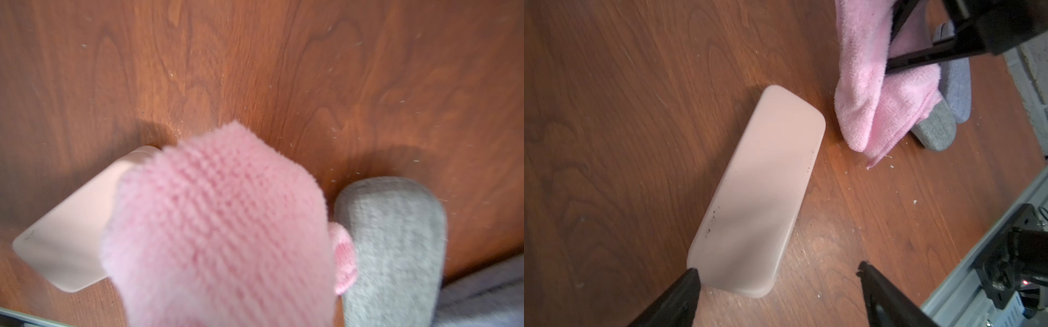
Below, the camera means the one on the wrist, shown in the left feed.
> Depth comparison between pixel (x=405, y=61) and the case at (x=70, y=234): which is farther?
The case at (x=70, y=234), by depth.
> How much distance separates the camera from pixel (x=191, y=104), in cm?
Around 12.8 cm.
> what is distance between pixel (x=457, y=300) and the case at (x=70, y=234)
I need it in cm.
Just about 31.0 cm.
